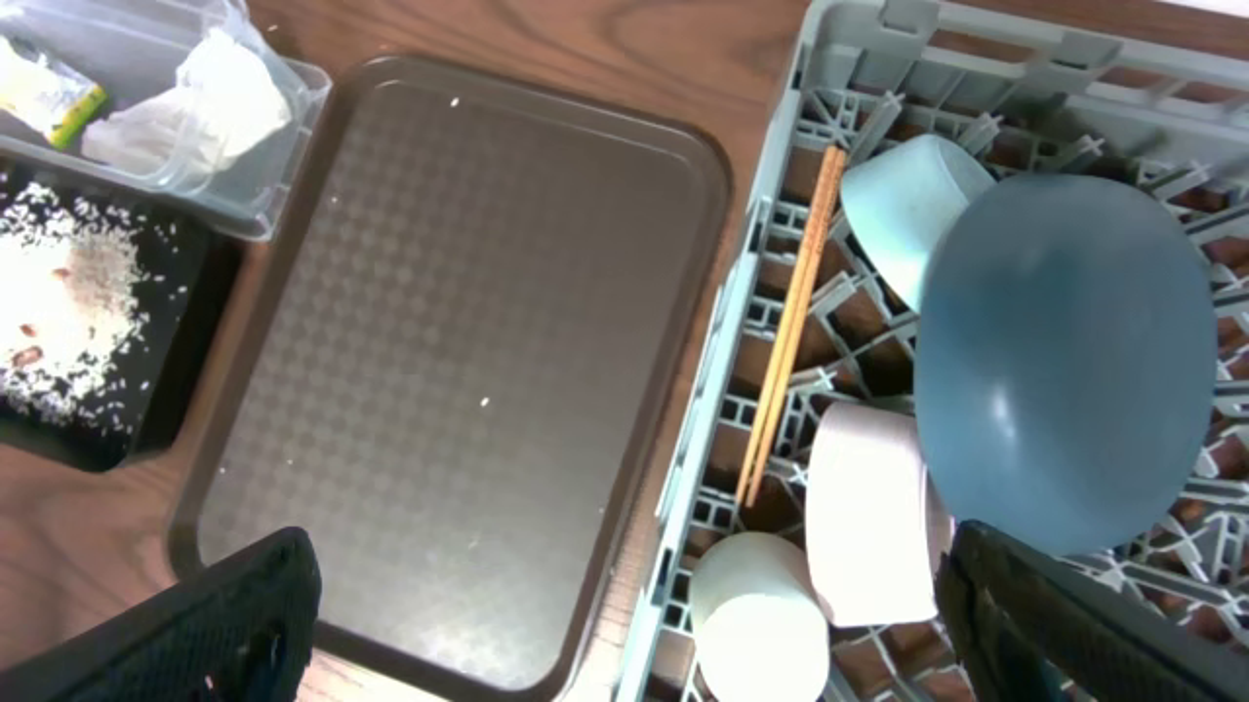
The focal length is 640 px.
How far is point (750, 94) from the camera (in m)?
0.448
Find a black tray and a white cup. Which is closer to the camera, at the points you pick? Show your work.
Black tray: at (440, 406), depth ≈ 43.8 cm
White cup: at (912, 188), depth ≈ 31.9 cm
Compare the depths: 31.9 < 43.8
Closer to the camera: white cup
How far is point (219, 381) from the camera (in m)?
0.453
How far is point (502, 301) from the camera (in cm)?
44.3
